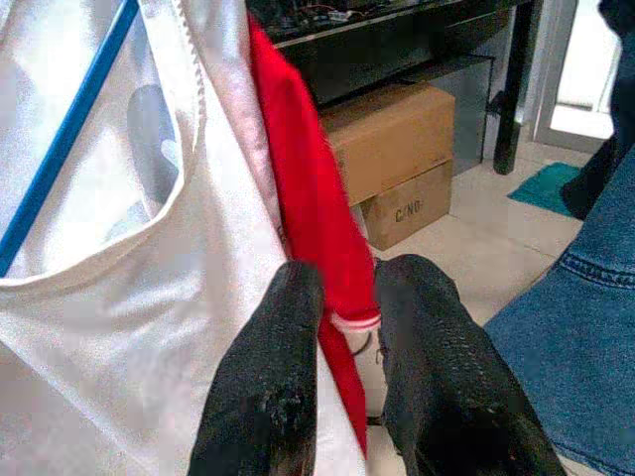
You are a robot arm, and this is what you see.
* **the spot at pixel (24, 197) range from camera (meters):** 0.19
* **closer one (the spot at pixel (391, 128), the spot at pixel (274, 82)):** spot at pixel (274, 82)
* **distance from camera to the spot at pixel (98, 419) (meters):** 0.23
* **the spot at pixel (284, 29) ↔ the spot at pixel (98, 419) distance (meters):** 0.75
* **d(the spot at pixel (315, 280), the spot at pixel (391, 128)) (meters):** 0.95
